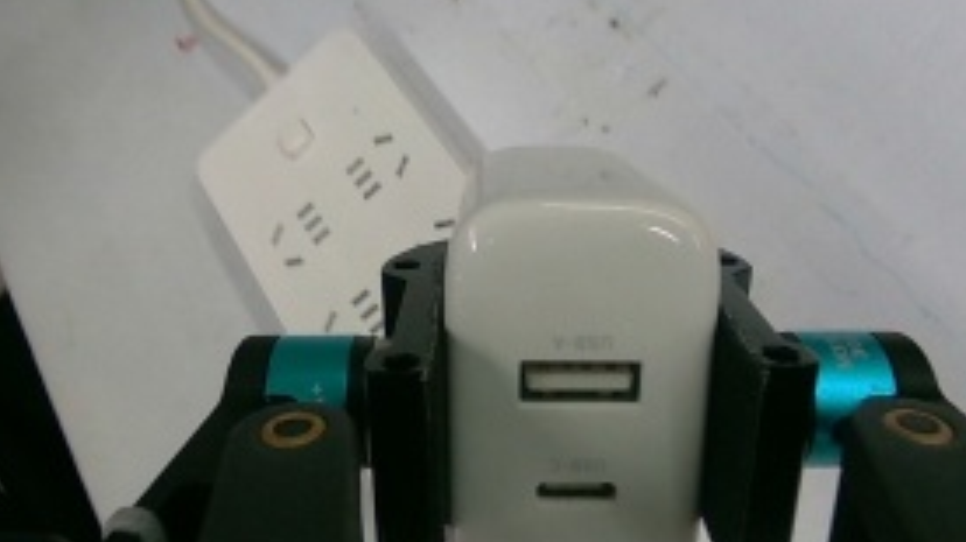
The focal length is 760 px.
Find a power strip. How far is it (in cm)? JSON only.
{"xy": [334, 173], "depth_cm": 28.0}
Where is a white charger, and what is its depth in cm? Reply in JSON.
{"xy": [586, 267], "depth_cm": 8.4}
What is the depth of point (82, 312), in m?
0.352
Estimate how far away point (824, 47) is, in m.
0.254
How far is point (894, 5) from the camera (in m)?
0.248
